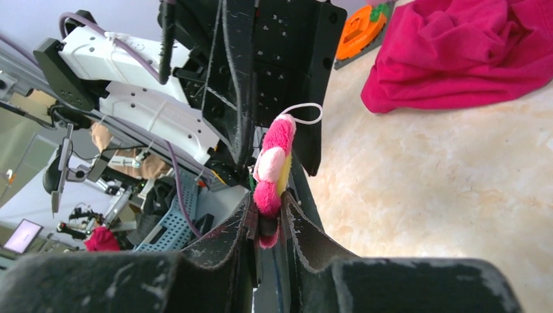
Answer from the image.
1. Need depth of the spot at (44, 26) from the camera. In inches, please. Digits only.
26.0
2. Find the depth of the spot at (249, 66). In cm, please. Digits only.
17.2
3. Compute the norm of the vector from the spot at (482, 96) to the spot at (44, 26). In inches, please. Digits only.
34.9
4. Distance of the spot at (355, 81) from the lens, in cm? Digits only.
54.5
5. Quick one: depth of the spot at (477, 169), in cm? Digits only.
27.6
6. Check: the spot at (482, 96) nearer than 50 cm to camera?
Yep.
